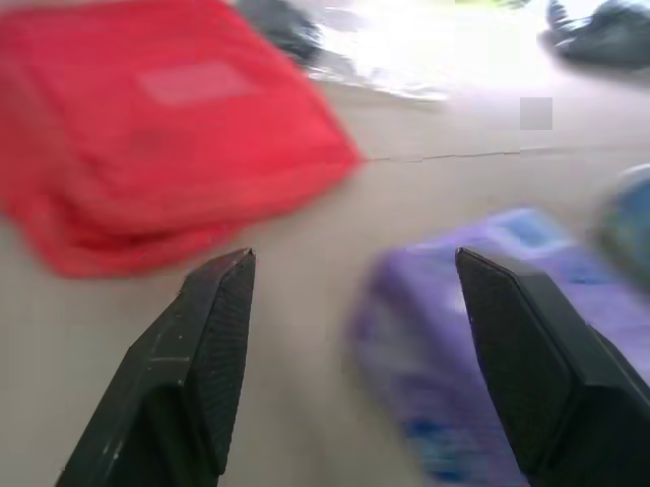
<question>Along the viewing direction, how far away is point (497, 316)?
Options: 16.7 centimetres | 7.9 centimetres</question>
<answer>7.9 centimetres</answer>
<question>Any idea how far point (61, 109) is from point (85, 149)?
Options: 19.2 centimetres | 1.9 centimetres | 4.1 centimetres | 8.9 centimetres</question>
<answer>4.1 centimetres</answer>
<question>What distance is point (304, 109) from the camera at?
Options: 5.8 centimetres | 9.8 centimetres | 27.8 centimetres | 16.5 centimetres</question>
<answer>27.8 centimetres</answer>
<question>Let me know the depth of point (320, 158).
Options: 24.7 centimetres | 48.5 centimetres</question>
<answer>24.7 centimetres</answer>
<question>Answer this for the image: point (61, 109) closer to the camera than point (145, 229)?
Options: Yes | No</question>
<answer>No</answer>
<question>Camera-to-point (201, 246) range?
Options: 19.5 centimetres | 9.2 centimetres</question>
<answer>19.5 centimetres</answer>
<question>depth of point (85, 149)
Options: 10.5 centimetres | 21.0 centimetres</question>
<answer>21.0 centimetres</answer>
